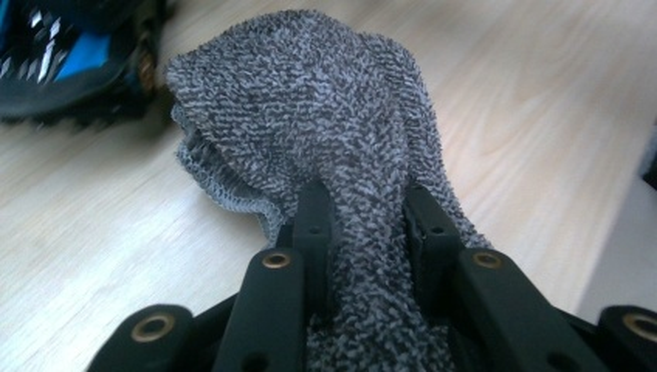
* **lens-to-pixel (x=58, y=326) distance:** 11 cm
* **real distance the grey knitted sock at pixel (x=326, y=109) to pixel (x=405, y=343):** 6 cm
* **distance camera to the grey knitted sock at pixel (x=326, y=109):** 8 cm
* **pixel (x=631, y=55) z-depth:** 21 cm
